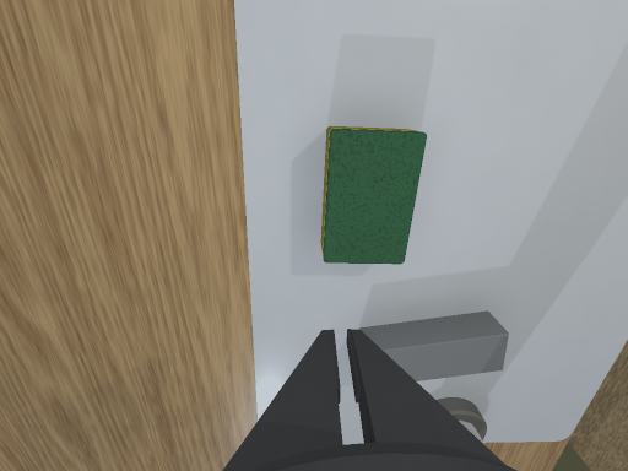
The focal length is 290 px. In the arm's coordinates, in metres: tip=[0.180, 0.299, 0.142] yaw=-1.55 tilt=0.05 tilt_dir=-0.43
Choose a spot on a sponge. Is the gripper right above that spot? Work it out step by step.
Sponge: pixel (369, 193)
Going straight down, the gripper lands at: (318, 207)
Offset right in the picture ≈ 0.036 m
Offset up in the picture ≈ 0.022 m
Picture right, in the arm's axes = (cos(yaw), sin(yaw)) = (cos(-1.55), sin(-1.55)) = (0.021, -1.000)
Picture up, in the arm's axes = (-sin(yaw), cos(yaw)) = (1.000, 0.021)
Move = offset right × picture right + offset up × picture up = 0.036 × (0.021, -1.000) + 0.022 × (1.000, 0.021) = (0.023, -0.036) m
New position = tip + move = (0.180, 0.299) + (0.023, -0.036) = (0.203, 0.263) m
Distance to move = √(0.023² + (-0.036)²) = 0.043 m
Lined up (within 0.02 m)? 0.043 ≥ 0.02, so no
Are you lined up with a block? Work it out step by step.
Block: pixel (444, 345)
Going straight down, the gripper lands at: (318, 207)
Offset right in the picture ≈ 0.116 m
Offset up in the picture ≈ -0.130 m
Picture right, in the arm's axes = (cos(yaw), sin(yaw)) = (cos(-1.55), sin(-1.55)) = (0.021, -1.000)
Picture up, in the arm's axes = (-sin(yaw), cos(yaw)) = (1.000, 0.021)
Move = offset right × picture right + offset up × picture up = 0.116 × (0.021, -1.000) + (-0.130) × (1.000, 0.021) = (-0.128, -0.119) m
New position = tip + move = (0.180, 0.299) + (-0.128, -0.119) = (0.052, 0.180) m
Distance to move = √((-0.128)² + (-0.119)²) = 0.175 m
Lined up (within 0.02 m)? 0.175 ≥ 0.02, so no
